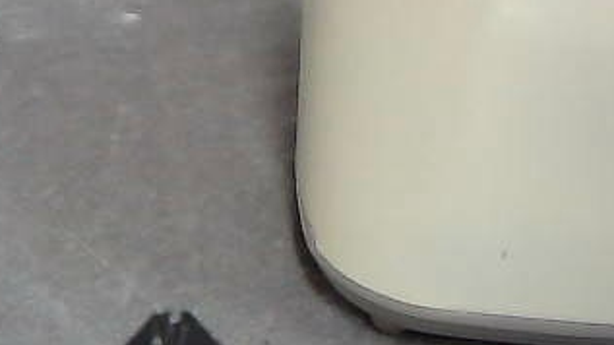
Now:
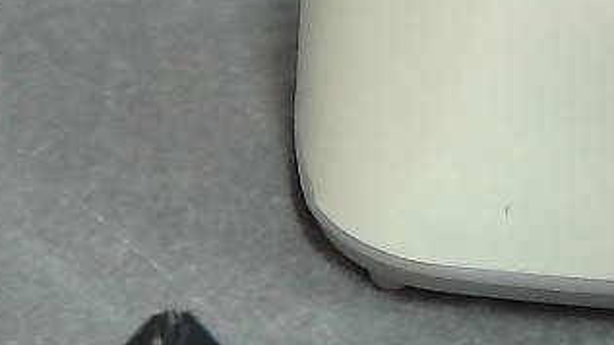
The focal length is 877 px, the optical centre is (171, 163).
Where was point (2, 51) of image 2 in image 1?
[9, 96]
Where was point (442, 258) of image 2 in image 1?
[441, 303]
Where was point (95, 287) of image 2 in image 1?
[100, 331]
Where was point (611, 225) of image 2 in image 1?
[606, 270]
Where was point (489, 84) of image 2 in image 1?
[483, 133]
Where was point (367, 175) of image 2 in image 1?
[366, 221]
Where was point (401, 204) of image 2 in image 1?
[400, 249]
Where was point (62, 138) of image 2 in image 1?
[68, 183]
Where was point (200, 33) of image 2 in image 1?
[203, 79]
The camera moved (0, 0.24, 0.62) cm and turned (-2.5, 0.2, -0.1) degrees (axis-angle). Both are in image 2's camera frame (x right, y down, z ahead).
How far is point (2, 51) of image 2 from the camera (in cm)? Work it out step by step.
Match in image 1: (9, 96)
Lens distortion: small
Corrected for the turn = (9, 96) rotated by (2.5, -0.2, 0.1) degrees = (5, 57)
Shift in y = 57 - 51 = 6 px, too small to triangulate
Estimated depth ≈ 41.7 cm
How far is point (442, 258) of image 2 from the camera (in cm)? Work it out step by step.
Match in image 1: (441, 303)
Lens distortion: small
Corrected for the turn = (441, 303) rotated by (2.5, -0.2, 0.1) degrees = (436, 264)
Shift in x = 436 - 442 = -6 px, too small to triangulate
Estimated depth ≈ 25.1 cm
